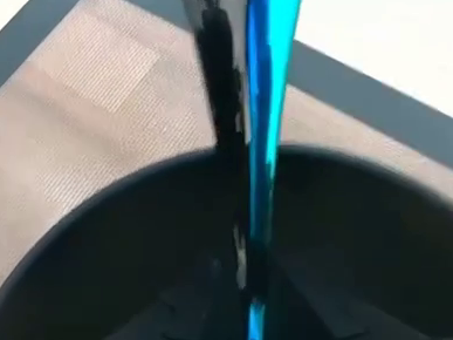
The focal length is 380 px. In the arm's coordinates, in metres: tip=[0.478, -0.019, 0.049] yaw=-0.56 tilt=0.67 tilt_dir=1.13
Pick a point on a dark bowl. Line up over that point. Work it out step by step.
Dark bowl: at (49, 278)
Where the gripper would land: (247, 263)
Gap right in the image ≈ -0.053 m
Gap up in the image ≈ -0.005 m
Image right, in the arm's axes = (cos(yaw), sin(yaw)) = (cos(-0.56), sin(-0.56)) = (0.847, -0.531)
Image up, in the arm's axes = (-sin(yaw), cos(yaw)) = (0.531, 0.847)
Move = gap right * image right + gap up * image up = -0.053 * (0.847, -0.531) + (-0.005) * (0.531, 0.847) = (-0.048, 0.024) m
New position = tip + move = (0.478, -0.019) + (-0.048, 0.024) = (0.430, 0.005) m
Length of the move = sqrt((-0.048)^2 + 0.024^2) = 0.054 m
Lined up before the move (within 0.02 m)? 0.054 >= 0.02, so no
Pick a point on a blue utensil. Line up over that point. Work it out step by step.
Blue utensil: at (256, 162)
Where the gripper would land: (247, 263)
Gap right in the image ≈ 0.003 m
Gap up in the image ≈ 0.023 m
Image right, in the arm's axes = (cos(yaw), sin(yaw)) = (cos(-0.56), sin(-0.56)) = (0.847, -0.531)
Image up, in the arm's axes = (-sin(yaw), cos(yaw)) = (0.531, 0.847)
Move = gap right * image right + gap up * image up = 0.003 * (0.847, -0.531) + 0.023 * (0.531, 0.847) = (0.015, 0.018) m
New position = tip + move = (0.478, -0.019) + (0.015, 0.018) = (0.493, -0.001) m
Length of the move = sqrt(0.015^2 + 0.018^2) = 0.023 m
Lined up before the move (within 0.02 m)? 0.023 >= 0.02, so no
